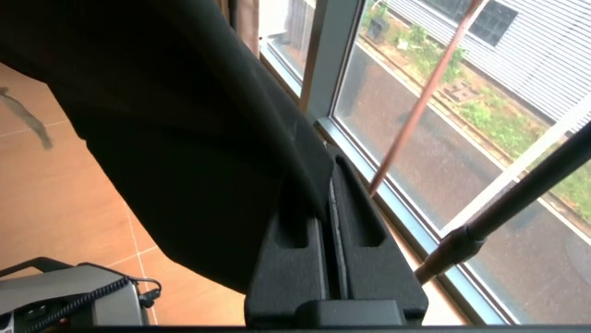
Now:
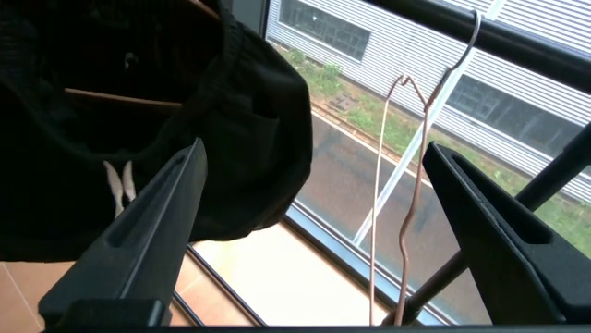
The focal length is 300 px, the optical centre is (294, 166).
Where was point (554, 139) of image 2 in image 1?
out of view
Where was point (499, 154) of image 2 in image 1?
out of view
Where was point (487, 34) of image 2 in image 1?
out of view
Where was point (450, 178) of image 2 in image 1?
moved
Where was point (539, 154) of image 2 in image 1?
out of view
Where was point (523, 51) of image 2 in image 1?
out of view
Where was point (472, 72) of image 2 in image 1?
out of view
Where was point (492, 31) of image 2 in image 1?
out of view
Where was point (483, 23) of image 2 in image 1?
out of view
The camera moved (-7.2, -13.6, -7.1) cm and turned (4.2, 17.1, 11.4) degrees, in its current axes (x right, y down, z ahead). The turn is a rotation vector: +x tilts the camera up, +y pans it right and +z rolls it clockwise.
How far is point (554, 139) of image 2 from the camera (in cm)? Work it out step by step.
Match in image 1: out of view, so can't triangulate
Estimated depth ≈ 64.0 cm
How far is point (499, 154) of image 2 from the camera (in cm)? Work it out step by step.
Match in image 1: out of view, so can't triangulate
Estimated depth ≈ 72.6 cm
